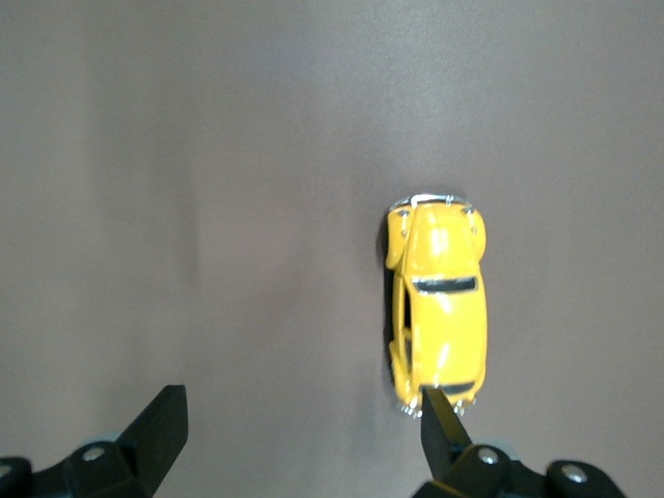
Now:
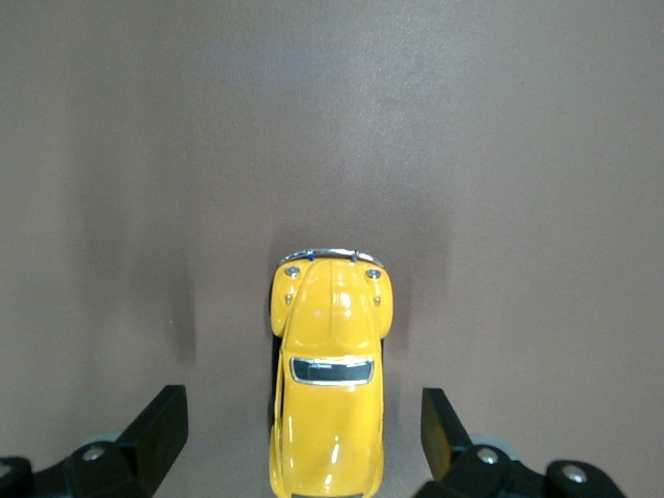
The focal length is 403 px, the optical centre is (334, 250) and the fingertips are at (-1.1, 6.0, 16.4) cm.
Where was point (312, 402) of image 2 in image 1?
[434, 309]
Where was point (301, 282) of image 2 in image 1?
[412, 221]
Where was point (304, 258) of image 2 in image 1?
[409, 204]
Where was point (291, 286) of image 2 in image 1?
[404, 225]
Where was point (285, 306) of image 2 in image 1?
[402, 240]
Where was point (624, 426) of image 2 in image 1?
out of view
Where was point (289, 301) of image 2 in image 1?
[405, 236]
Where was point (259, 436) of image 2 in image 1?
[379, 355]
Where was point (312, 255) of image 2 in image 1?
[415, 201]
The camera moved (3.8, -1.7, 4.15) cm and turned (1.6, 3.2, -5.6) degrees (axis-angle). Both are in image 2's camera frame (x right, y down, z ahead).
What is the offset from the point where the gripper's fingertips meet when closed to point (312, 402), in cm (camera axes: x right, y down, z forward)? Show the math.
Same point in image 1: (434, 309)
Lens distortion: small
Corrected for the turn = (434, 309) rotated by (-1.6, -3.2, 5.6) degrees = (404, 328)
Shift in x = 404 - 312 = 92 px
Pixels from centre = 404 - 334 = 70 px
Depth = (focal length * move right - pixels from centre * move ahead) / shift = (403 * 3.8 - 70 * 4.15) / 92 = (1531.4 - 290.5) / 92 = 1240.9 / 92 = 13.5 cm
Right of the camera = (x - centre x) * depth / focal length = (312 - 334) * 13.5 / 403 = -0.7 cm
Down from the camera = (y - centre y) * depth / focal length = (402 - 250) * 13.5 / 403 = 5.1 cm
From the fingertips = (right, down, depth) - fingertips = (-0.7, 5.1, 13.5) - (-1.1, 6.0, 16.4) = (0.4, -0.9, -2.9) cm
Between the fingers? maybe
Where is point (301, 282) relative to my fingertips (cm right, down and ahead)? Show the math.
Same point in image 1: (412, 221)
Lens distortion: small
Corrected for the turn = (412, 221) rotated by (-1.6, -3.2, 5.6) degrees = (391, 239)
Shift in x = 391 - 301 = 90 px
Pixels from centre = 391 - 334 = 57 px
Depth = (focal length * move right - pixels from centre * move ahead) / shift = (403 * 3.8 - 57 * 4.15) / 90 = (1531.4 - 236.55) / 90 = 1294.85 / 90 = 14.4 cm
Right of the camera = (x - centre x) * depth / focal length = (301 - 334) * 14.4 / 403 = -1.2 cm
Down from the camera = (y - centre y) * depth / focal length = (282 - 250) * 14.4 / 403 = 1.1 cm
From the fingertips = (right, down, depth) - fingertips = (-1.2, 1.1, 14.4) - (-1.1, 6.0, 16.4) = (-0.1, -4.9, -2.0) cm
Between the fingers? no
